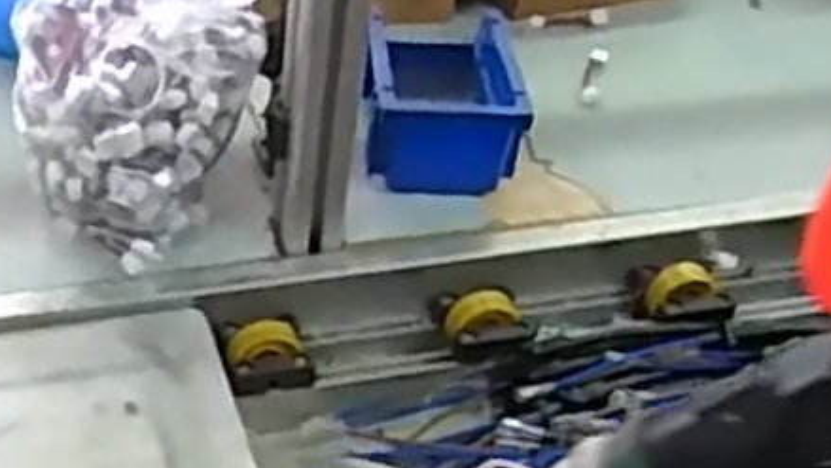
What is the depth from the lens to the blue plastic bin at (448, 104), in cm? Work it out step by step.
Opposite edges: (484, 14), (484, 195)
Real size across the line of sight ≈ 12.5 cm
Size in the image = 195 - 14 = 181 px
Focal length ≈ 1330 px
Distance = focal length · real size / size in the image = 1330 · 12.5 / 181 = 91.9 cm
